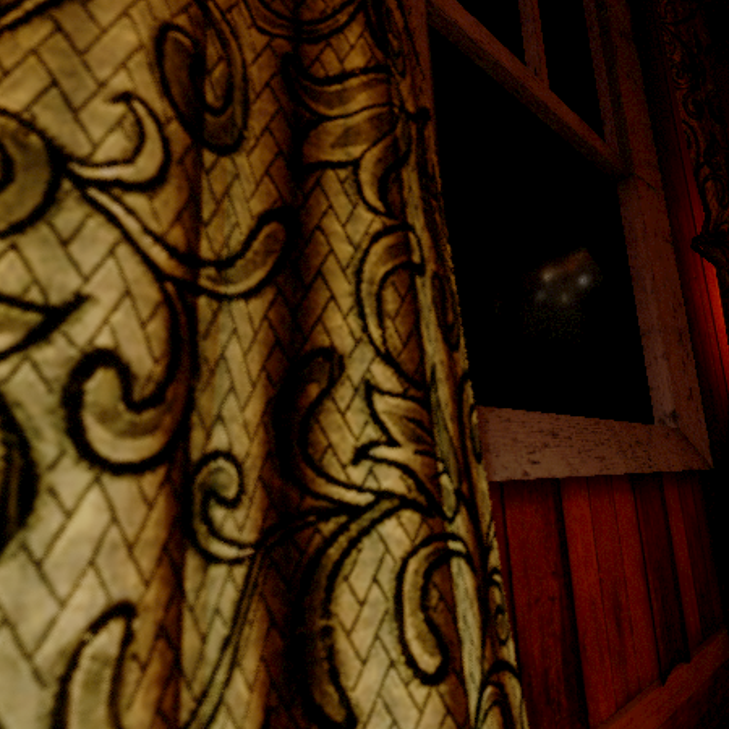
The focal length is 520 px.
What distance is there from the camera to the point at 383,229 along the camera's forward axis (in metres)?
0.42

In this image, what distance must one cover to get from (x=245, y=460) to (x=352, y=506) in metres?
0.08

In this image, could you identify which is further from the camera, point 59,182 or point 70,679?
point 59,182

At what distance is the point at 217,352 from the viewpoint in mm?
331

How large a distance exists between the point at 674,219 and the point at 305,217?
165 centimetres

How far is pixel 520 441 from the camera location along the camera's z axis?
0.73 m

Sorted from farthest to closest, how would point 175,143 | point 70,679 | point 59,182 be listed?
point 175,143
point 59,182
point 70,679

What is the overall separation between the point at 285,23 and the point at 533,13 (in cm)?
103

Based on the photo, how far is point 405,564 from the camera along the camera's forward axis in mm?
373

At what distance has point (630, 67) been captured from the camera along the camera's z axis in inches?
58.8

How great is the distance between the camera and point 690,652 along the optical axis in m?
1.04

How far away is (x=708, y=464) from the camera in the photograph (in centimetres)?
122

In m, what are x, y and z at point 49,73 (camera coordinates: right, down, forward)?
(-0.16, -0.15, 0.29)

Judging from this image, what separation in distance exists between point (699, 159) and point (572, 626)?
4.29ft

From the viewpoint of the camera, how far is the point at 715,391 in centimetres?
154

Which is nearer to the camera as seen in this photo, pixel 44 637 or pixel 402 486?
pixel 44 637

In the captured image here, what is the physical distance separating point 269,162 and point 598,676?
2.90ft

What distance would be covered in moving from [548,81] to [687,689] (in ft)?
4.42

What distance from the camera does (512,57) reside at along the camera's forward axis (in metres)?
1.06

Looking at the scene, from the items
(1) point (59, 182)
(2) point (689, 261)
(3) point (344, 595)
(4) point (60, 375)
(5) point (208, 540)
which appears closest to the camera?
(4) point (60, 375)

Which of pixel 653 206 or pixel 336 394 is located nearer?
pixel 336 394

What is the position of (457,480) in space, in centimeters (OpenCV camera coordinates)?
(8, 10, 43)

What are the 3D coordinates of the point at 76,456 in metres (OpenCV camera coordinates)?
(-0.13, 0.04, 0.25)
